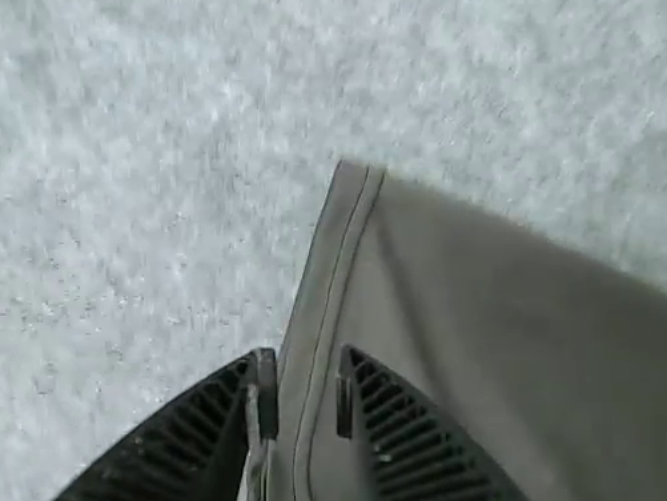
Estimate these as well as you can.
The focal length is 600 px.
* **the surface at (276,196) camera depth (cm):** 24
* **the surface at (284,187) depth (cm):** 24
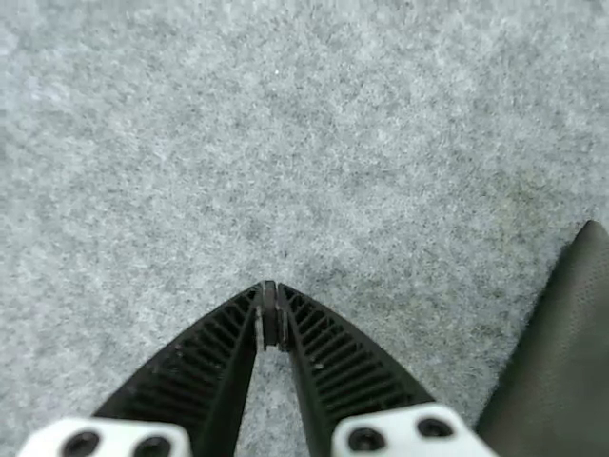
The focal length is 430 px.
* **the surface at (209,94) camera depth (cm):** 14
* **the surface at (62,94) depth (cm):** 14
